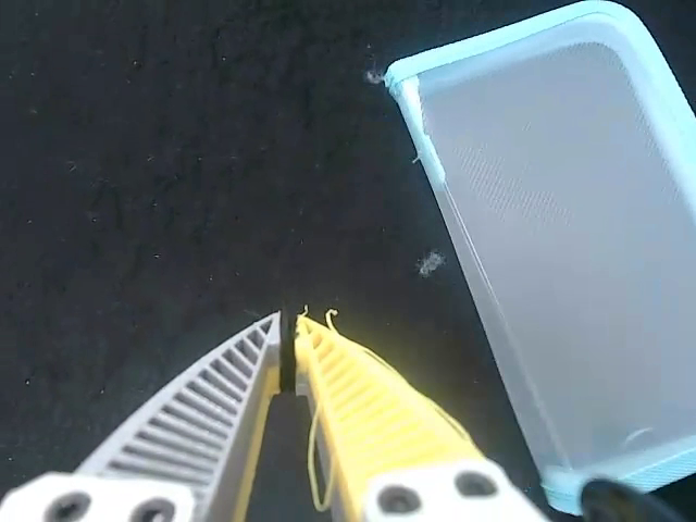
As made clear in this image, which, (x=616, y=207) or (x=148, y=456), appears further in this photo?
(x=616, y=207)

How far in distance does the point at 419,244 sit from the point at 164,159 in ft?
0.479

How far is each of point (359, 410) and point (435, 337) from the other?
0.487 ft

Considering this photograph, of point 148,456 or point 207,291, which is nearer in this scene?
point 148,456

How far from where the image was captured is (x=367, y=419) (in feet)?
0.313

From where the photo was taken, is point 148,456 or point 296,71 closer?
point 148,456

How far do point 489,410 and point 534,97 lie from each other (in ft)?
0.512

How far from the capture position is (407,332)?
0.242 metres

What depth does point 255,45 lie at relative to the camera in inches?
10.94

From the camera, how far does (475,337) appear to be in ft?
0.782

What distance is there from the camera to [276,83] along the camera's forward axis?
27.3 centimetres

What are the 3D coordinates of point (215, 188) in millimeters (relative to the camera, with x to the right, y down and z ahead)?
(-65, -35, 266)

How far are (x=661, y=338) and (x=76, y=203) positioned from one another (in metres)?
0.304

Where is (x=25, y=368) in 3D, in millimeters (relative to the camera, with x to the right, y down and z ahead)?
(-163, 60, 261)

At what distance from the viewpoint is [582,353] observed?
0.232 m

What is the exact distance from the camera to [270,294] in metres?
0.253

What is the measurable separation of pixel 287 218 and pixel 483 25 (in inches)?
5.75

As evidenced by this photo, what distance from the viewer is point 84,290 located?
0.869ft

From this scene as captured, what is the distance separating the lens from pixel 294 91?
0.888 ft

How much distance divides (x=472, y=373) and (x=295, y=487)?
0.329ft

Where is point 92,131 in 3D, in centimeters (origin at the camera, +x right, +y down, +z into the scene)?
(-13.7, -7.0, 28.0)
